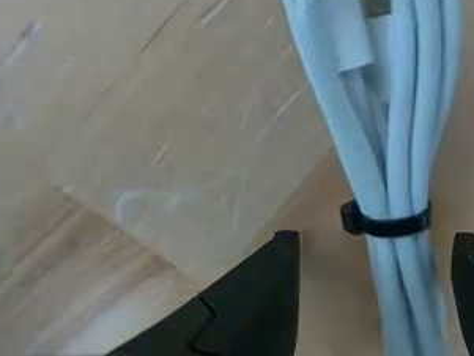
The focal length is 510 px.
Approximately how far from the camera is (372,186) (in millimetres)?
91

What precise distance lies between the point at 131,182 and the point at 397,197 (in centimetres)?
5.3

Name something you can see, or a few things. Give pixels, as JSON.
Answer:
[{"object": "white cable coil", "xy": [376, 65]}]

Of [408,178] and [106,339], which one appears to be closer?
[408,178]

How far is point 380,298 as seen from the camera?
99mm

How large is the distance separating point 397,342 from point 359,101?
5.0cm

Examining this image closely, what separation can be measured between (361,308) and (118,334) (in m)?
0.054

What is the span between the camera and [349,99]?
0.294 feet

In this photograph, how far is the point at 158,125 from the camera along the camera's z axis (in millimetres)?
104

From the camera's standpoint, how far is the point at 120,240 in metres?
0.111

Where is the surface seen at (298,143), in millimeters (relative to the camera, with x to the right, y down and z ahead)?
(13, -7, 105)

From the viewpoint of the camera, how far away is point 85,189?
0.356 feet

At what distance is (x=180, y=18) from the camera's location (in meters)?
0.099

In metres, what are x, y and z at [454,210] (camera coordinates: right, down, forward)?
(0.048, 0.007, 0.107)

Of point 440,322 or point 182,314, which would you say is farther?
point 440,322

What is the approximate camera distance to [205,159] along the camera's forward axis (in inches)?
4.18

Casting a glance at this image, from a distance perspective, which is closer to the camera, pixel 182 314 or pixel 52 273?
pixel 182 314

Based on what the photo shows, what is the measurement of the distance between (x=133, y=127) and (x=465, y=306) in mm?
73
